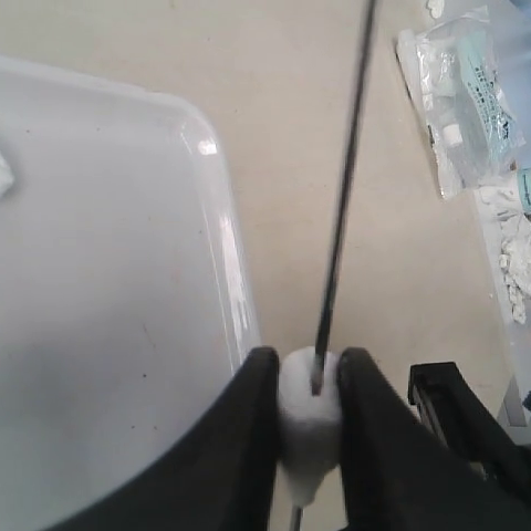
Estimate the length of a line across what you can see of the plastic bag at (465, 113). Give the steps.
Actual span ~ 21.2 cm
Edges: (440, 26), (485, 181)
Span in pixels = sqrt((485 - 440)**2 + (181 - 26)**2) = 161 px
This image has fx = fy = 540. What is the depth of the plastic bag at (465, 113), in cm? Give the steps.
Distance from the camera = focal length * actual span / span in pixels = 540 * 21.2 / 161 = 71.1 cm
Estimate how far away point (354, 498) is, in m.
0.093
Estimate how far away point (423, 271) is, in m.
0.575
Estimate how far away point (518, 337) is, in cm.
85.8
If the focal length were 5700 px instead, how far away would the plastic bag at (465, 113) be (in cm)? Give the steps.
Distance from the camera = focal length * actual span / span in pixels = 5700 * 21.2 / 161 = 750.6 cm
